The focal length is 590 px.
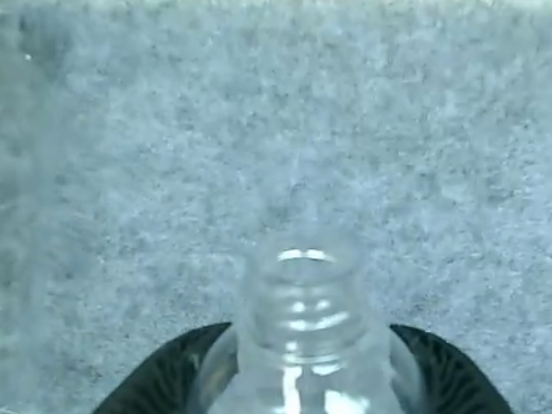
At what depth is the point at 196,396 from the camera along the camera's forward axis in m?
0.102

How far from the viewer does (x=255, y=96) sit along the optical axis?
0.575 ft

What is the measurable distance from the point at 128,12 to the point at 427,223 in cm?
10.6

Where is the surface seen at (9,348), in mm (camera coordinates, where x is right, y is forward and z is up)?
(-84, 199, -45)

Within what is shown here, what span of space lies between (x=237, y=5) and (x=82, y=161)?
0.210 feet

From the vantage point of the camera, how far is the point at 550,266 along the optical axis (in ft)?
0.605

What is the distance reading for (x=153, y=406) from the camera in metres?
0.095

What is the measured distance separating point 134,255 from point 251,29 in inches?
3.02

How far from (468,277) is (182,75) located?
4.22 inches

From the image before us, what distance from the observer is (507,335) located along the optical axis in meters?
0.190

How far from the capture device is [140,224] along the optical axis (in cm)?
18.6

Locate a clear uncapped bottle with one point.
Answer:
(300, 360)

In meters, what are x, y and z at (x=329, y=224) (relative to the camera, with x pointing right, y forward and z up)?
(0.017, 0.184, -0.006)

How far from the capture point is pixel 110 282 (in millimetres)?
192

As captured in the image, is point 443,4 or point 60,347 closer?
point 443,4

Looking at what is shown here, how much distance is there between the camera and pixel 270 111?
0.578 ft
